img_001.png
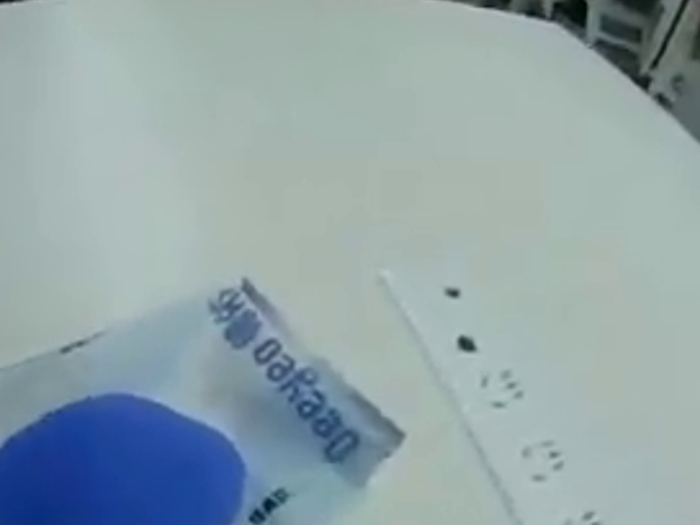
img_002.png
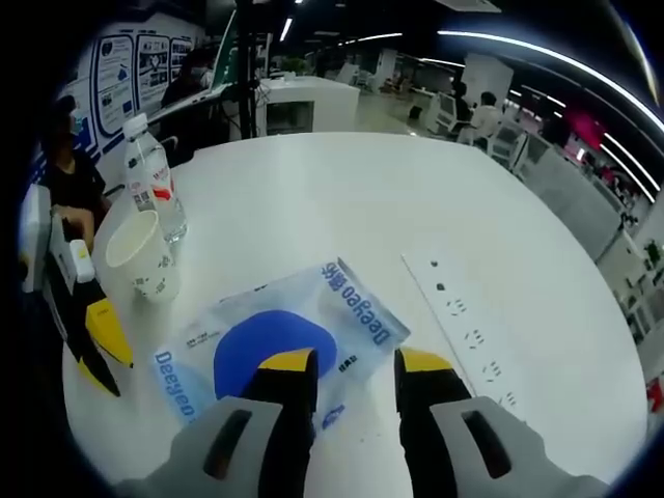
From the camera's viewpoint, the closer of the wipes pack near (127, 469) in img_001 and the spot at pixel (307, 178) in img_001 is the wipes pack near (127, 469) in img_001.
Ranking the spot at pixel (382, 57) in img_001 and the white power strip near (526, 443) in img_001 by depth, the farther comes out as the spot at pixel (382, 57) in img_001.
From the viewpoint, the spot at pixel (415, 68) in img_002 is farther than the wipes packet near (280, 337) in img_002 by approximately 319 centimetres.
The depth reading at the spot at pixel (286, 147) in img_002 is 44 centimetres.
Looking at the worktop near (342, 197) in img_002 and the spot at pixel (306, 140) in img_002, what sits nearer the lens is the worktop near (342, 197) in img_002.
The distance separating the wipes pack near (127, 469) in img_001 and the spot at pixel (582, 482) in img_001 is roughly 21 centimetres.
